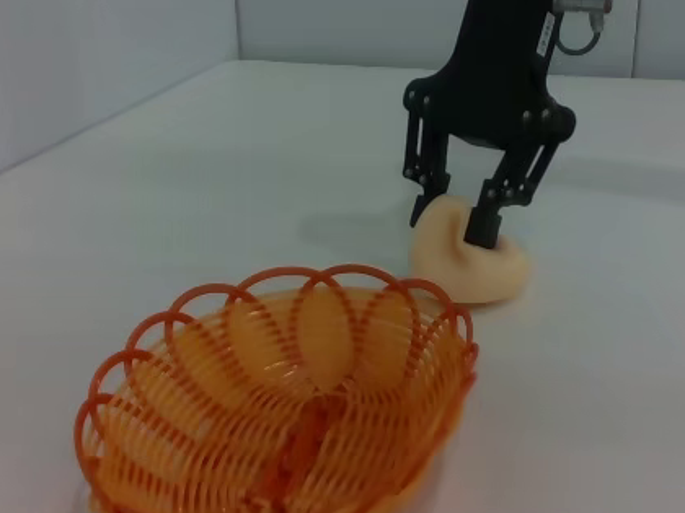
100 centimetres: is the pastry near 488,271 farther than that from the camera? (Y/N)
N
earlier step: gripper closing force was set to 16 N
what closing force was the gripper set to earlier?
16 N
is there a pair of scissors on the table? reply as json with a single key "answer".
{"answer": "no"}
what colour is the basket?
the basket is orange.
Estimate the distance between the camera and the spot at 128,4. Roughly is fine. Spell it out.
Eighty centimetres
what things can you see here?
there's a woven-looking basket with a looped rim, a black robot gripper and a soft rounded item on a pale tabletop.
If you stretched a string from the spot at 397,25 straight to the pastry near 488,271, how long would it be? Roughly is fine. Spell it out.
Forty-nine centimetres
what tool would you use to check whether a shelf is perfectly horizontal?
a spirit level
